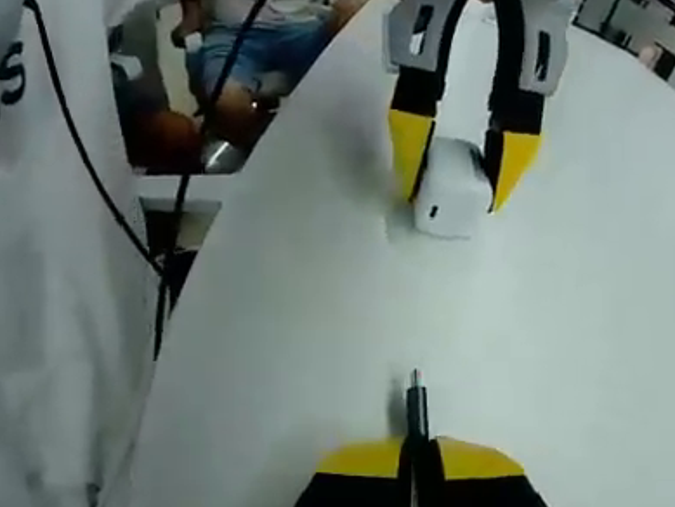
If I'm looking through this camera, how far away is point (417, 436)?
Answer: approximately 118 millimetres
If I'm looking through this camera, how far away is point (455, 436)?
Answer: approximately 122 millimetres
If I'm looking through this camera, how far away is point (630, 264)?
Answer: approximately 189 millimetres
